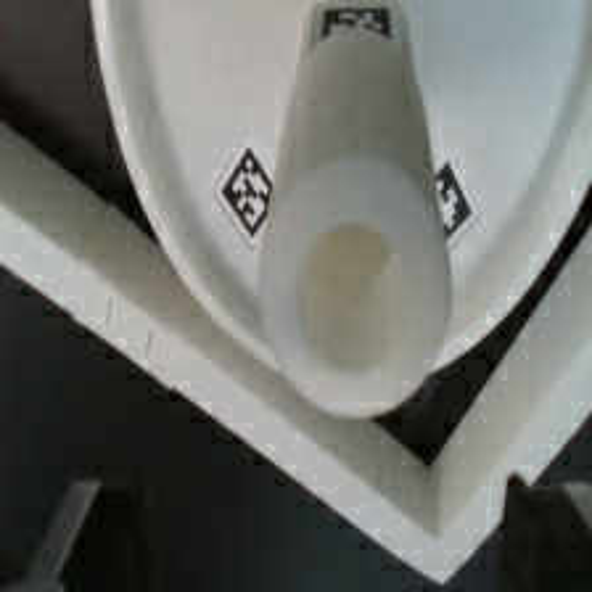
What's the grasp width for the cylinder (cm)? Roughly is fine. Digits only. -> 4
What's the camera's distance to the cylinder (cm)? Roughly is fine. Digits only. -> 12
